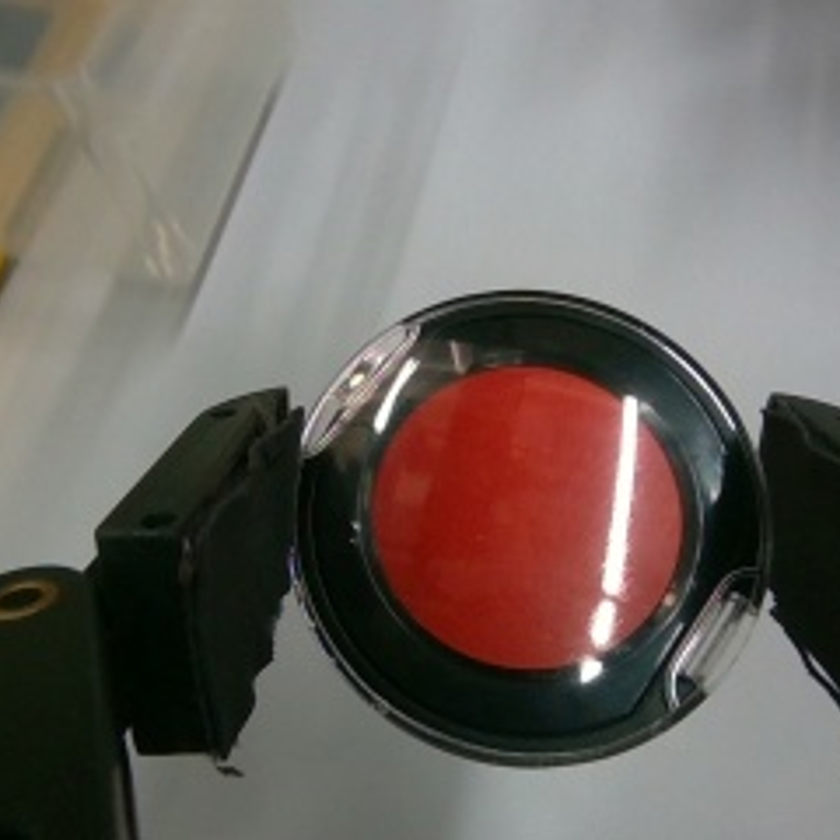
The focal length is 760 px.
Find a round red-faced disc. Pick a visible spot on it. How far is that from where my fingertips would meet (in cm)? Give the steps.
Where the fingertips would meet: pixel (522, 434), depth ~ 11.2 cm
Round red-faced disc: pixel (523, 488), depth ~ 8.4 cm
Forward = object depth - fingertip depth = 8.4 - 11.2 = -2.8 cm
Right of the fingertips ~ -0.2 cm
Down from the fingertips ~ 0.6 cm
Straight-line distance = sqrt(forward**2 + right**2 + down**2) = sqrt((-2.8)**2 + (-0.2)**2 + 0.6**2) = 2.9 cm
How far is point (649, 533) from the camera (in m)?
0.082
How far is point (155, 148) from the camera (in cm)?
19.9
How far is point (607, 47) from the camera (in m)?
0.297
